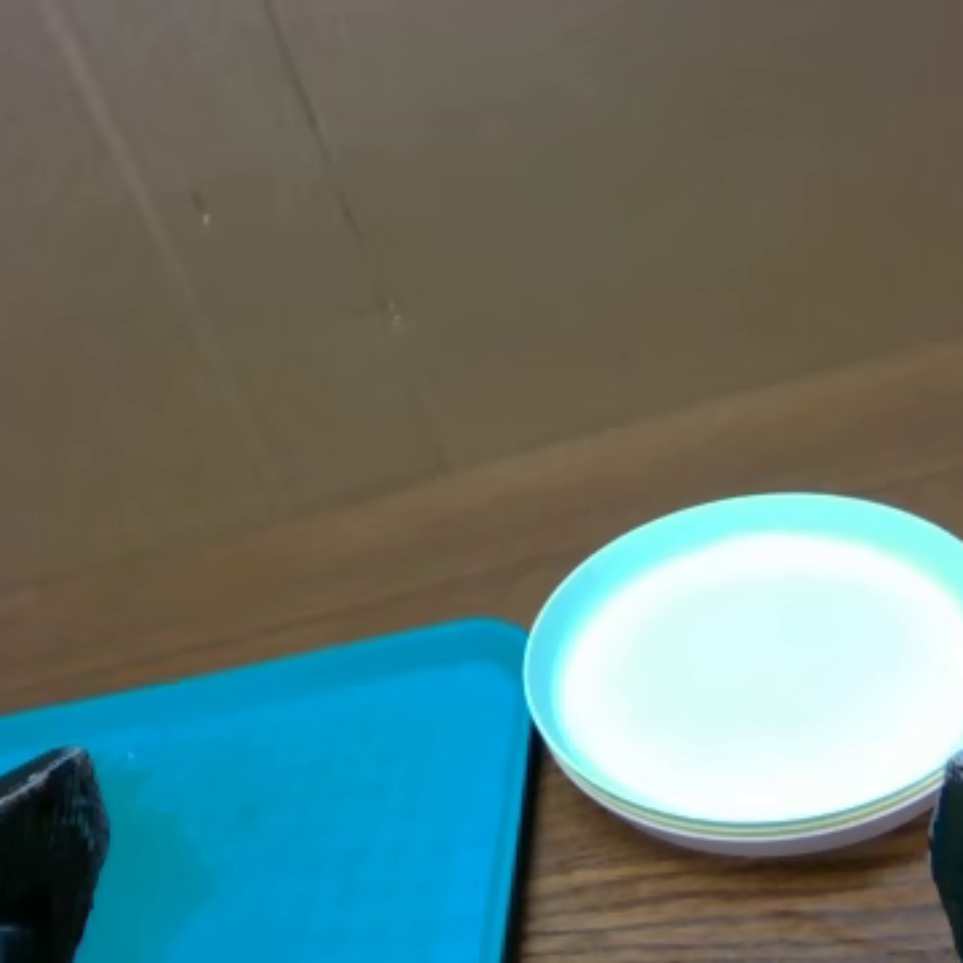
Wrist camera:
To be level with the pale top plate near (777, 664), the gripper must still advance 0.212 m.
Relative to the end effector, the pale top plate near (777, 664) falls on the right.
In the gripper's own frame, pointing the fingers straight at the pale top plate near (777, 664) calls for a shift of 0.103 m right and 0.140 m down.
